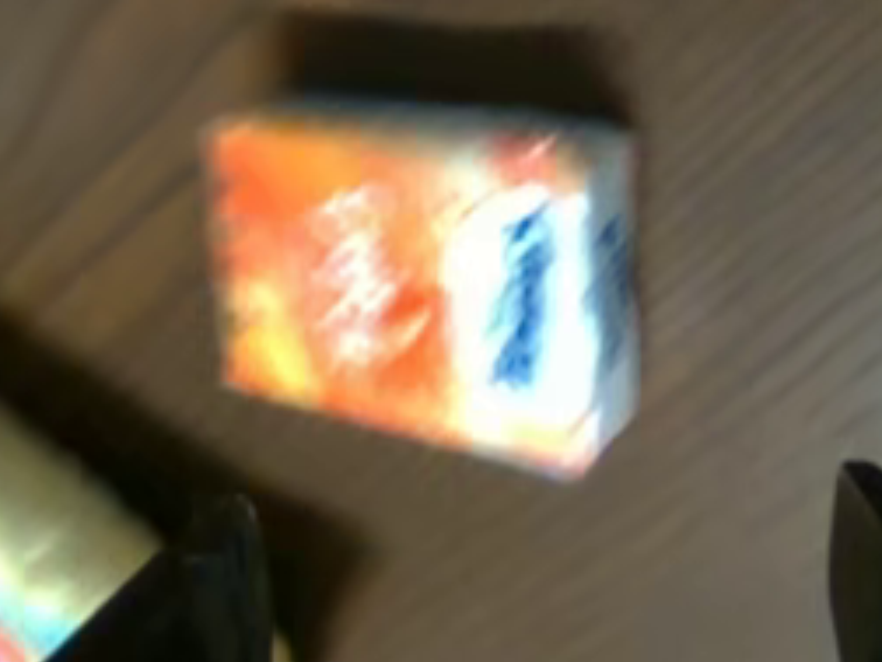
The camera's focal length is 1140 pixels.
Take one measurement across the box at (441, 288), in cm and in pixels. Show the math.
Actual span ≈ 7.0 cm
Endpoints: (222, 288), (628, 288)
Span in the image = 628 − 222 = 406 px
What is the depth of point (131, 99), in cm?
23.5
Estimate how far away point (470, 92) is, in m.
0.195
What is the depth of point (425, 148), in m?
0.170
